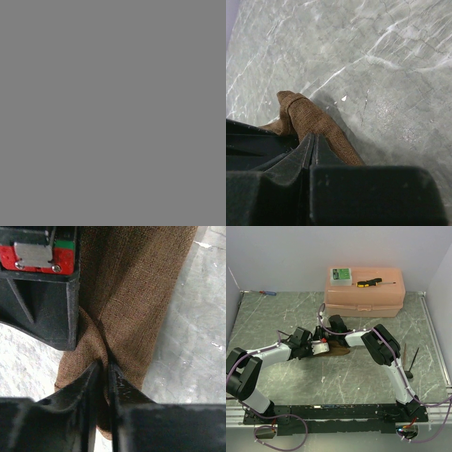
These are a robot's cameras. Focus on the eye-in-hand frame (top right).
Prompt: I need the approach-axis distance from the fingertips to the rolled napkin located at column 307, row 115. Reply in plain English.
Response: That'd be 0.017m.

